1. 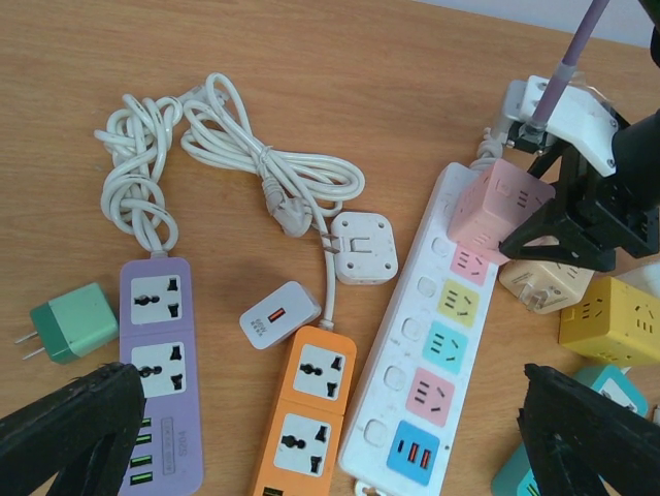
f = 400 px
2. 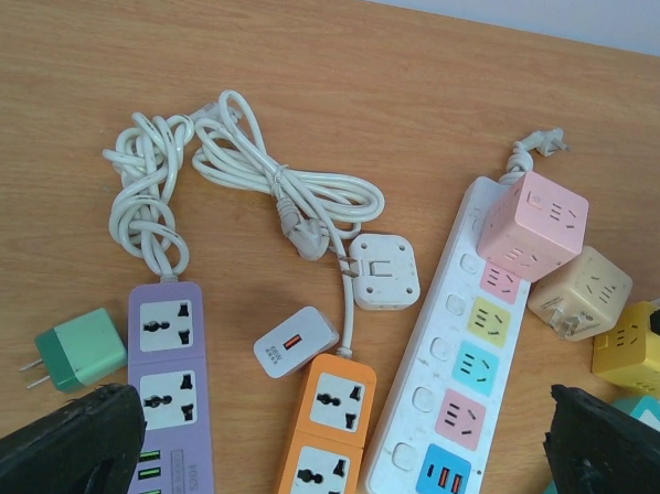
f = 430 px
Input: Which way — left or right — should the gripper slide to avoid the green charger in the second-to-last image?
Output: right
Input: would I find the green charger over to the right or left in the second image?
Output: left
